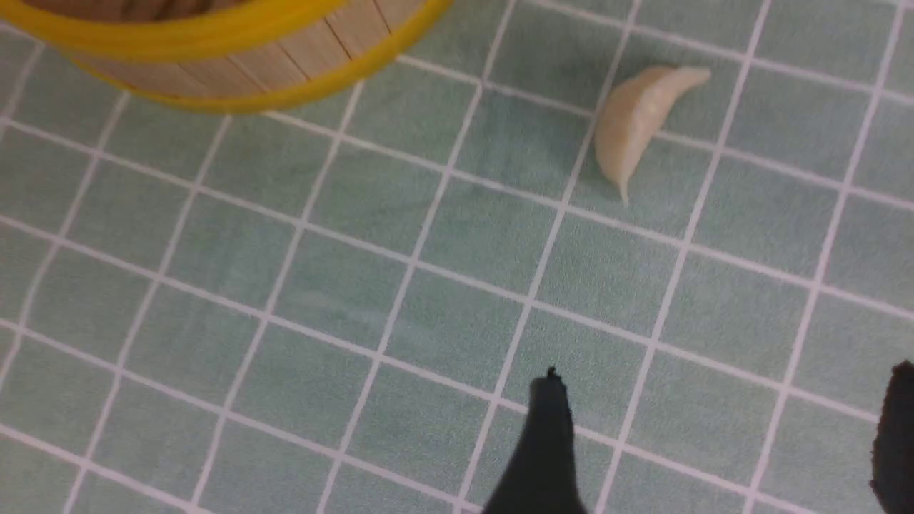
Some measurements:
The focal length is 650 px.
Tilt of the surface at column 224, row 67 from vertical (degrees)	3 degrees
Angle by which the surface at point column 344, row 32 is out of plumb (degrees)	6 degrees
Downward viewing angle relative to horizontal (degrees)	78 degrees
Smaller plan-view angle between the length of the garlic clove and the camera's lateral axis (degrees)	56 degrees
